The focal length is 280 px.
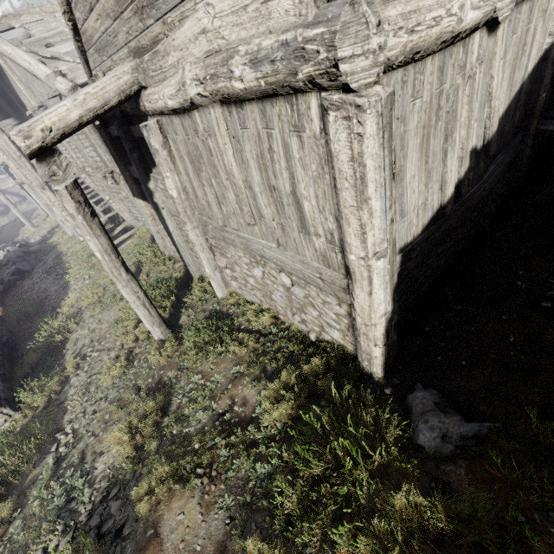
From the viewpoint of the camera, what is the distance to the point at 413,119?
2.94 m

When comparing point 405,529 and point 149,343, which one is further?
point 149,343

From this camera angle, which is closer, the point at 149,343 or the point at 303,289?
the point at 303,289

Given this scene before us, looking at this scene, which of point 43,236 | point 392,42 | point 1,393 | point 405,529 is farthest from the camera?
point 43,236

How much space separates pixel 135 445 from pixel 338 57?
600 centimetres

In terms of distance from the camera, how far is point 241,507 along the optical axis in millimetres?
3375

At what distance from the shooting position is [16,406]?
7449 millimetres

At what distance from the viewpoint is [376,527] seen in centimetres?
245

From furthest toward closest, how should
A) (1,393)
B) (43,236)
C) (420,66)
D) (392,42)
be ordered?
(43,236) > (1,393) > (420,66) > (392,42)

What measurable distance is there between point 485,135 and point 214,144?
3.99 metres

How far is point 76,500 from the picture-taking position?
4.64m

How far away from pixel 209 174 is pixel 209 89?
1.68m

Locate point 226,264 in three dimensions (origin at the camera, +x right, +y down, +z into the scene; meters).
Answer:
(-1.26, -0.31, 6.91)

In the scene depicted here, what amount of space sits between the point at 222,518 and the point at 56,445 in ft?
16.5

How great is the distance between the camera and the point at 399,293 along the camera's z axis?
13.4 ft

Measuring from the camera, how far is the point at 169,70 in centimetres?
405

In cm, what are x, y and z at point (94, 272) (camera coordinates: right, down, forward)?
(-881, -23, 1340)

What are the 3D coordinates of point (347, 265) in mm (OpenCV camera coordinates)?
(813, -135, 3193)

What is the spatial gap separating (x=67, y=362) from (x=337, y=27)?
10.5 meters

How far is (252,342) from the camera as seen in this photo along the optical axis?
5.85 m

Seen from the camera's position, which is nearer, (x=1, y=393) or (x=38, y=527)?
(x=38, y=527)

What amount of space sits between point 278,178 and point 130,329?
7908mm

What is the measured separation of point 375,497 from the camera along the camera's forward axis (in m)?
2.84
